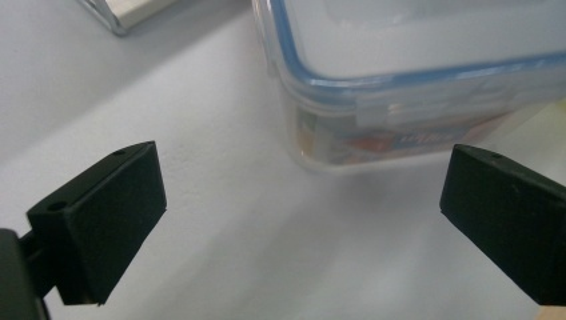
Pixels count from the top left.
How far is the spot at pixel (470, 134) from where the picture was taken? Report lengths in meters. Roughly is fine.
0.14
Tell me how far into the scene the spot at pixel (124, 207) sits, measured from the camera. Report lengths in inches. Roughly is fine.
3
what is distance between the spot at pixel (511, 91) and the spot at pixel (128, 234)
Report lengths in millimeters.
124
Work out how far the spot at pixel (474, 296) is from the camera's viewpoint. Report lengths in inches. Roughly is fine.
5
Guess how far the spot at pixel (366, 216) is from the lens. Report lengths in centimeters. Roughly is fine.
14
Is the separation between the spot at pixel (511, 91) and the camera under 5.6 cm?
No.
